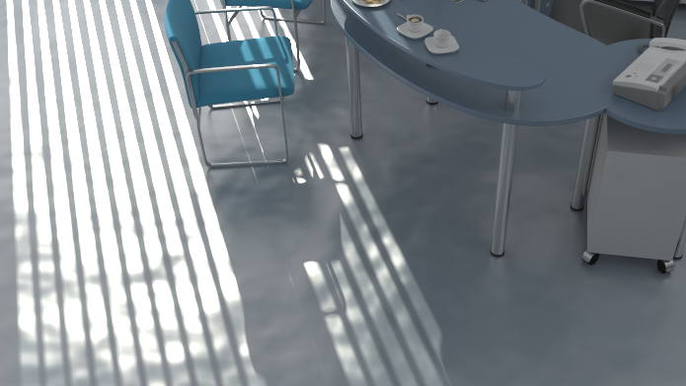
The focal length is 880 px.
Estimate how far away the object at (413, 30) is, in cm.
336.3
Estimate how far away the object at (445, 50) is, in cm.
328.3
